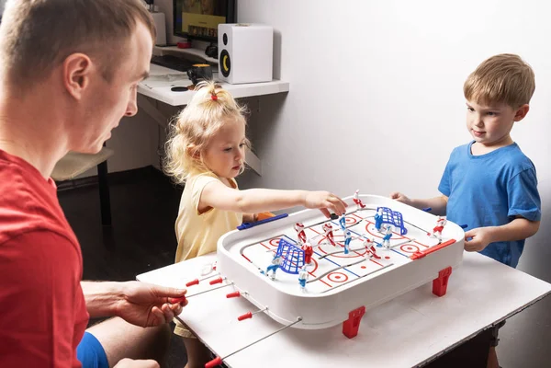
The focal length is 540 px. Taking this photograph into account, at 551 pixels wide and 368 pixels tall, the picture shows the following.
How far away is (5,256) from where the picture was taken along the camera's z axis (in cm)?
59

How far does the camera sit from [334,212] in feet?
4.02

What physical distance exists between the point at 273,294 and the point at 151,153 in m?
2.97

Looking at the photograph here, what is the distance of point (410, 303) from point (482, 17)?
1016 mm

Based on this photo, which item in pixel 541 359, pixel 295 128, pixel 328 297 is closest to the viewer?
pixel 328 297

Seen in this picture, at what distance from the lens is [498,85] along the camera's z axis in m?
1.43

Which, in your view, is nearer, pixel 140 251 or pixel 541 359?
pixel 541 359

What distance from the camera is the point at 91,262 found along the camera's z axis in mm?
2582

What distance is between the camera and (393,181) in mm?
2133

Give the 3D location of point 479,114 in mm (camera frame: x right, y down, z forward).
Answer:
(562, -191, 1475)

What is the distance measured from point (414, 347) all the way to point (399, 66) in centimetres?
129

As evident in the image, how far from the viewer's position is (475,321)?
1050 millimetres

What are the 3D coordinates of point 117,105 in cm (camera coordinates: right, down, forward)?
(-23, -11, 77)

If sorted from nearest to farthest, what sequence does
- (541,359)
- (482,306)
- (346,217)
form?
1. (482,306)
2. (346,217)
3. (541,359)

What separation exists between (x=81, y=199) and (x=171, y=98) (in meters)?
1.42

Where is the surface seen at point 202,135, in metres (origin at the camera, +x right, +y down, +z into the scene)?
(-0.20, -0.13, 1.44)

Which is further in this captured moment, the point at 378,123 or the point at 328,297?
the point at 378,123

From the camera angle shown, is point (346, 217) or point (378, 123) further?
point (378, 123)

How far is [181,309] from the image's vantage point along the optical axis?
1044mm

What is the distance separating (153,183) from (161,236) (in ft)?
2.81

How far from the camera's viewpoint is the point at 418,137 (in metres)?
1.99

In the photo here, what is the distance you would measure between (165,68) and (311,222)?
5.98 ft

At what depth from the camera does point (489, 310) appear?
1.09 metres
